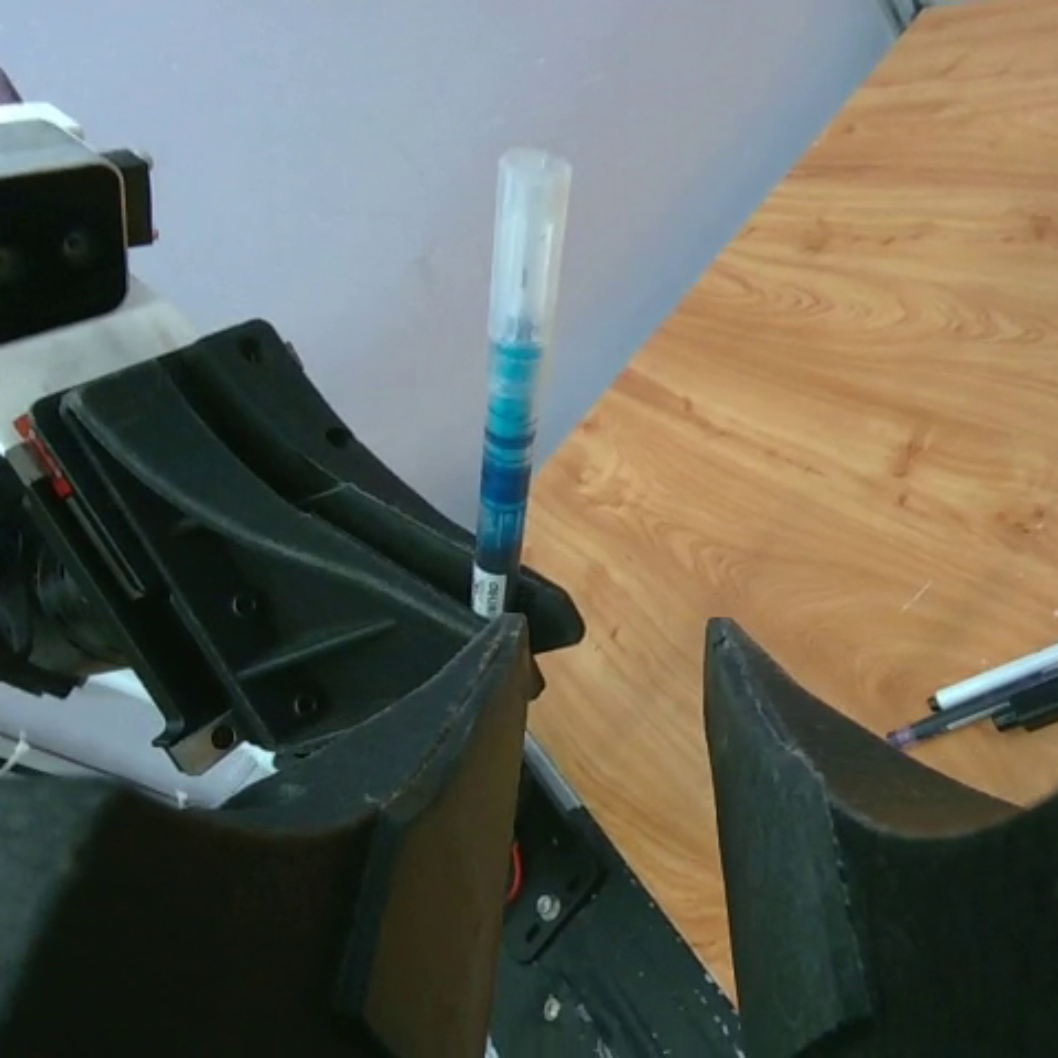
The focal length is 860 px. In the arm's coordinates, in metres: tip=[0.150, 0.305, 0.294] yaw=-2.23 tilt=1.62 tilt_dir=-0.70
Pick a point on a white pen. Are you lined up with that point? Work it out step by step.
White pen: pixel (964, 693)
Where the gripper would land if lowered straight down: (1054, 1007)
Gap right in the picture ~ 0.006 m (measured parallel to the ground, though from here the point appears left of the landing spot)
Gap up in the picture ~ 0.130 m
Picture right, in the arm's axes = (cos(yaw), sin(yaw)) = (cos(-2.23), sin(-2.23)) = (-0.612, -0.790)
Picture up, in the arm's axes = (-sin(yaw), cos(yaw)) = (0.790, -0.612)
Move = gap right * picture right + gap up * picture up = 0.006 * (-0.612, -0.790) + 0.130 * (0.790, -0.612) = (0.099, -0.084) m
New position = tip + move = (0.150, 0.305) + (0.099, -0.084) = (0.249, 0.221) m
Distance to move = sqrt(0.099**2 + (-0.084)**2) = 0.130 m
Lined up (within 0.02 m)? 0.130 >= 0.02, so no
